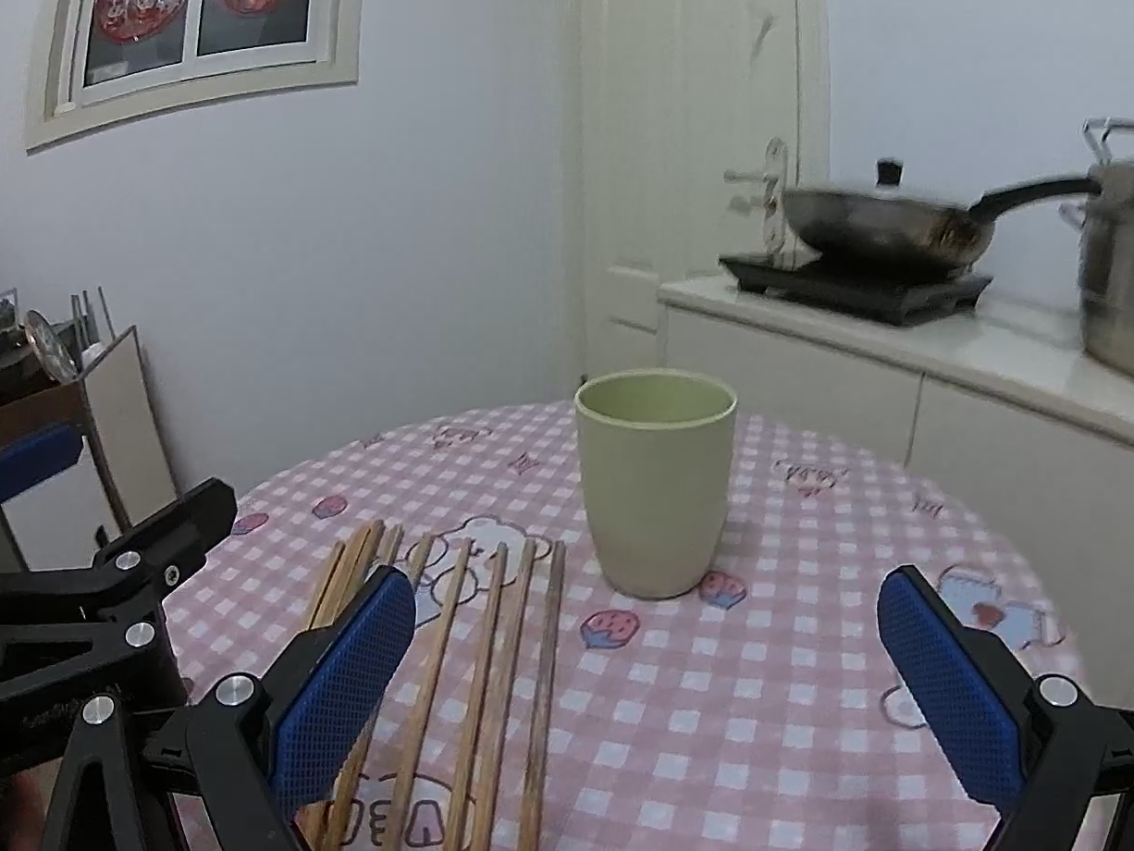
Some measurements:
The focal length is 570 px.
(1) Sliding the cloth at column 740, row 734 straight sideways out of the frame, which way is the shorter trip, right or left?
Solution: right
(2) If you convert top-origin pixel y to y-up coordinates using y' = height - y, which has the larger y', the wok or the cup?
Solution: the wok
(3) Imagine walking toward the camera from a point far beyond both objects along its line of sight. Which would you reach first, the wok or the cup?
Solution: the wok
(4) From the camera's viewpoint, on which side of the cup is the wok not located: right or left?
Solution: left
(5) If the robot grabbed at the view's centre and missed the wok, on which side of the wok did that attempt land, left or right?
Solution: left
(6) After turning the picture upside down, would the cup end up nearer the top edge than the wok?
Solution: yes
